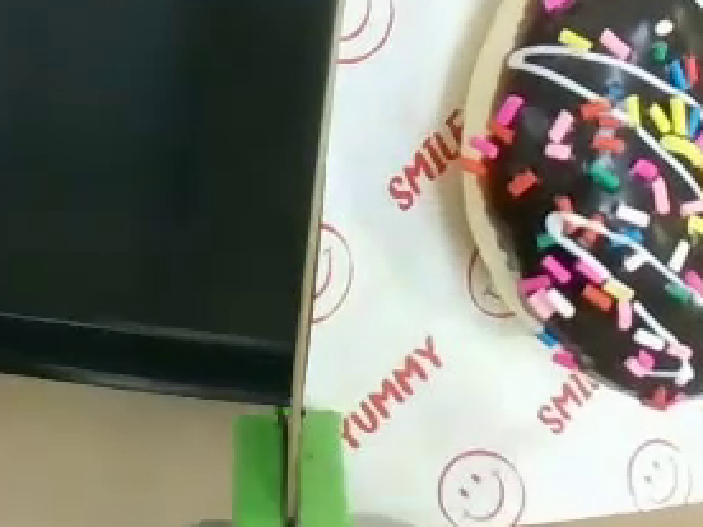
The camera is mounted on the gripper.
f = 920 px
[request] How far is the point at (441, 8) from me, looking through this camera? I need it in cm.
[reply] 14.5 cm
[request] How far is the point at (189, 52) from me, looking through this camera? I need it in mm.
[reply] 257 mm
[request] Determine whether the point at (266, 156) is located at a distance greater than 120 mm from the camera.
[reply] Yes
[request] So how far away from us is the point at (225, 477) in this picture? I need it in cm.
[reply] 28.6 cm
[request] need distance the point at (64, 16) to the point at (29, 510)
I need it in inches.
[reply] 6.0 in
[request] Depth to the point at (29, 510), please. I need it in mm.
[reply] 269 mm
